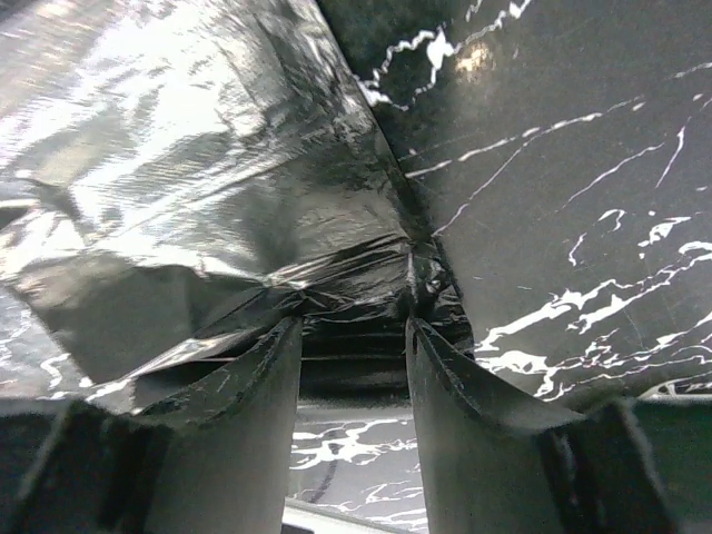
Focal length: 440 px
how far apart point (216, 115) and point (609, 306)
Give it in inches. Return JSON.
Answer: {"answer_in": 5.6}
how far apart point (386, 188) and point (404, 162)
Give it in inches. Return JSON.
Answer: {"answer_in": 0.3}
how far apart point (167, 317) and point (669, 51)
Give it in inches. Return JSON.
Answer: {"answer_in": 5.9}
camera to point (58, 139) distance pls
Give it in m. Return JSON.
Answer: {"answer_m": 0.104}
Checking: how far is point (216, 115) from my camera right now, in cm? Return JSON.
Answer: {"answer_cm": 10.0}
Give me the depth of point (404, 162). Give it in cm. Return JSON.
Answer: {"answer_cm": 11.1}
